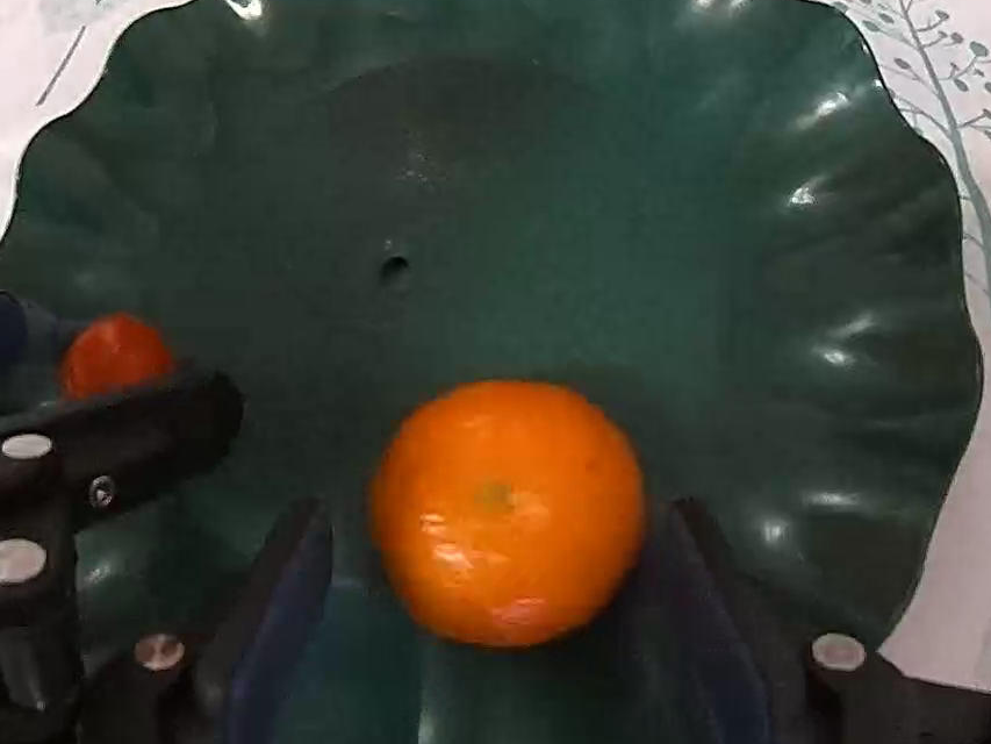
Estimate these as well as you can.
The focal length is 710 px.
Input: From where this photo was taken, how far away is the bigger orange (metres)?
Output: 0.10 m
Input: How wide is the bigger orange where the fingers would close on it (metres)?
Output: 0.05 m
